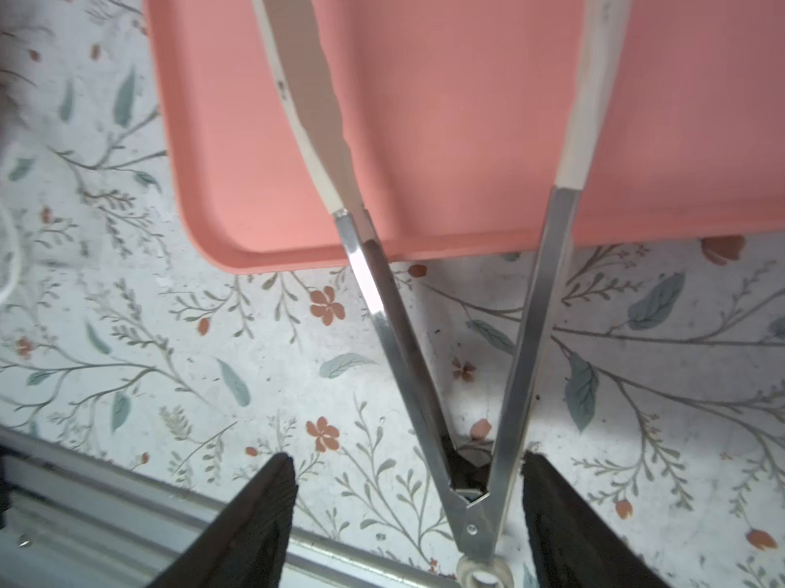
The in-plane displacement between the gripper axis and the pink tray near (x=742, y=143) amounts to 10.6 cm to the right and 7.9 cm up.
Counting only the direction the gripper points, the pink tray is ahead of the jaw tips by 4.9 cm.
